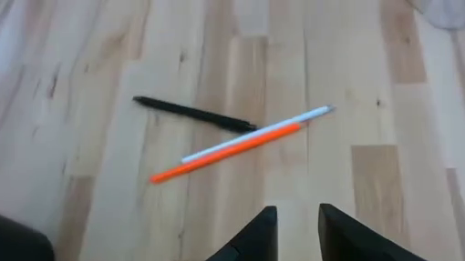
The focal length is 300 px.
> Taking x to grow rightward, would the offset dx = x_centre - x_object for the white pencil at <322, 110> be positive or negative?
Negative
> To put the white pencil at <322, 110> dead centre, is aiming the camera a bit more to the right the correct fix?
Yes
